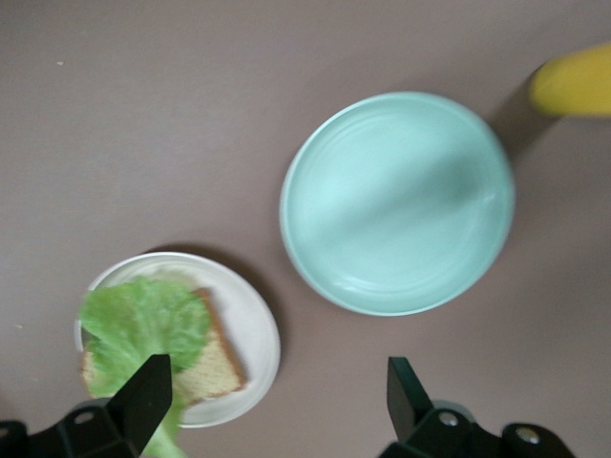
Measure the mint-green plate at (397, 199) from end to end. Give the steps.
Actual size ≈ 19.9 cm
Edges: (285, 245), (507, 162)
Size in pixels = √((507 - 285)² + (245 - 162)²) = 237 px
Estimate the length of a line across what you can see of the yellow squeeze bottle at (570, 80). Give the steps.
Actual size ≈ 4.5 cm
Edges: (570, 54), (570, 114)
Size in pixels = 114 - 54 = 60 px
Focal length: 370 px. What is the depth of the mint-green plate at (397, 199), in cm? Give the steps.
Depth = focal length · actual size / size in pixels = 370 · 19.9 / 237 = 31.1 cm
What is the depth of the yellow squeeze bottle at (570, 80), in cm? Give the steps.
Depth = focal length · actual size / size in pixels = 370 · 4.5 / 60 = 27.8 cm
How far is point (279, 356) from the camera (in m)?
0.389
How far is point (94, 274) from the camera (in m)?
0.366
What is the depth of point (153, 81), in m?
0.316
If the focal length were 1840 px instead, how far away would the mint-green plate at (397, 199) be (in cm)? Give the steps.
Depth = focal length · actual size / size in pixels = 1840 · 19.9 / 237 = 154.5 cm
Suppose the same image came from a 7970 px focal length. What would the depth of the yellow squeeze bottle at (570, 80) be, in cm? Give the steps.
Depth = focal length · actual size / size in pixels = 7970 · 4.5 / 60 = 597.8 cm
